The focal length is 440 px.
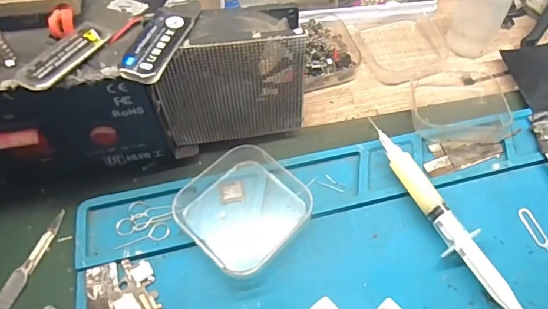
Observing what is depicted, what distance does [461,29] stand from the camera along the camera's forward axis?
0.313 m

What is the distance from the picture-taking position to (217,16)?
228mm

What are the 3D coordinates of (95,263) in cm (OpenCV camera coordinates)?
(-9.4, 5.8, 25.1)

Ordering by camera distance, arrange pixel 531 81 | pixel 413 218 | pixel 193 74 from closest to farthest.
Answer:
pixel 193 74, pixel 413 218, pixel 531 81

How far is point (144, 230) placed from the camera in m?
0.262

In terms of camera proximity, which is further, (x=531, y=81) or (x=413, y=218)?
(x=531, y=81)

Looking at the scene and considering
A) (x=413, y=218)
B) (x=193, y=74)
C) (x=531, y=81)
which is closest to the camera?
(x=193, y=74)

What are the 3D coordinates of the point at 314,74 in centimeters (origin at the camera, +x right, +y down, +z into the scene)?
(3.0, -5.8, 31.3)

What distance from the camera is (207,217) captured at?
25.8cm

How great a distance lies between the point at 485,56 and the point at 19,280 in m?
0.338

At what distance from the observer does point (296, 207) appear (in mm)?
258

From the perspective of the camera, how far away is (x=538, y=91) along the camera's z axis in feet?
0.961

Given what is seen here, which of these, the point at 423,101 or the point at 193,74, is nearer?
the point at 193,74

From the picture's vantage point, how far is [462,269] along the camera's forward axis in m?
0.237

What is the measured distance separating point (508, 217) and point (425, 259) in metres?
0.060

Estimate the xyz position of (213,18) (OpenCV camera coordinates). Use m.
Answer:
(-0.030, -0.070, 0.227)

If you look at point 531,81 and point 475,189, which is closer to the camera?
point 475,189

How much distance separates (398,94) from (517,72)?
90 mm

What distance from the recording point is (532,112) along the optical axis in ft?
0.933

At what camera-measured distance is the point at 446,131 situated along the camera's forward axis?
10.32 inches

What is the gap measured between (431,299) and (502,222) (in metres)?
0.066

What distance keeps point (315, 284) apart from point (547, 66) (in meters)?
0.235

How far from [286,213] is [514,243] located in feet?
0.442
